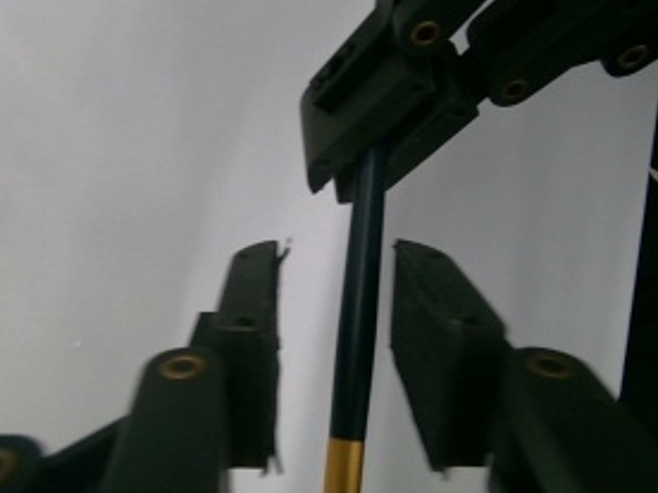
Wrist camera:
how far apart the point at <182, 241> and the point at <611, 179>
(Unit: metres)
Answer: Approximately 0.177 m.
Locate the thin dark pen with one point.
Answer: <358, 315>
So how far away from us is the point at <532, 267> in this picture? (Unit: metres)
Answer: It's roughly 0.212 m from the lens.
